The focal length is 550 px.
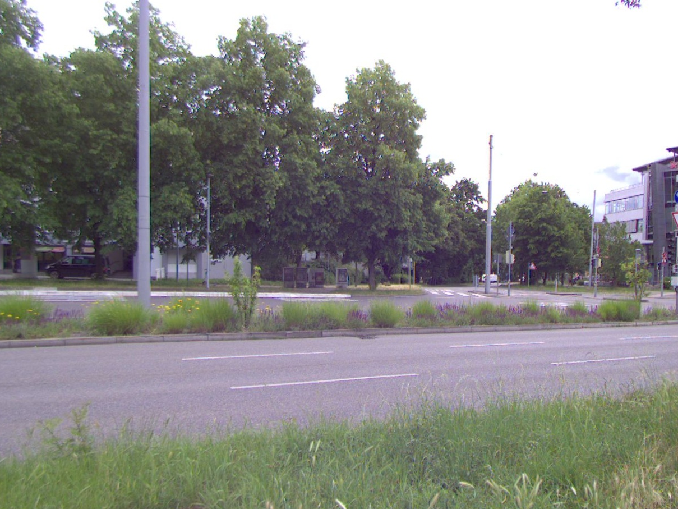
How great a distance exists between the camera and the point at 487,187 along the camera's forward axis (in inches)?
1637

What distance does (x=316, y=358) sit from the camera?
10.0m

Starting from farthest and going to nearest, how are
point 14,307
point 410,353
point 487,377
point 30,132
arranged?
point 30,132
point 14,307
point 410,353
point 487,377

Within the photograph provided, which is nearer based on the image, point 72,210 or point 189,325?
point 189,325

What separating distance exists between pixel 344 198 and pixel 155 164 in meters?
10.9

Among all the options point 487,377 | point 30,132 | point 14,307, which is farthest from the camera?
point 30,132

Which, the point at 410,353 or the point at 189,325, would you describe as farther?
the point at 189,325

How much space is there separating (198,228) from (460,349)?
992 inches

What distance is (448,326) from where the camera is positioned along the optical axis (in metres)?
16.6

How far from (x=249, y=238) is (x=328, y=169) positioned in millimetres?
6221

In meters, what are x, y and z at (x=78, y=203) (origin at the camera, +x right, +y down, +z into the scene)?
(-14.23, -2.62, 31.41)

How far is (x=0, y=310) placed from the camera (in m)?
12.8

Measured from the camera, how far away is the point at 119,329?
13.1 m

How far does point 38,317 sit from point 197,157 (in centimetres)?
2073

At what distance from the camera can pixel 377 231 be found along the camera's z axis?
109ft

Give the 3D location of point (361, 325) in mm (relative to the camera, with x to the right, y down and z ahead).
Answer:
(659, 1903, 15282)

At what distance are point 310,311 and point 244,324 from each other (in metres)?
1.86

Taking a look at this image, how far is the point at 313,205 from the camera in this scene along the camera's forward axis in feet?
109

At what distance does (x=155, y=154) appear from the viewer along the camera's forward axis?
30.5 metres

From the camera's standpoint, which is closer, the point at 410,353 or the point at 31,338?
the point at 410,353

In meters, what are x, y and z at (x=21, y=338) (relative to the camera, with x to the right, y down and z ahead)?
(-6.58, 1.69, 11.87)

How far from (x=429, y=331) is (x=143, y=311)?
7.45 m

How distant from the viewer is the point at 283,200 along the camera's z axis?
3251 centimetres
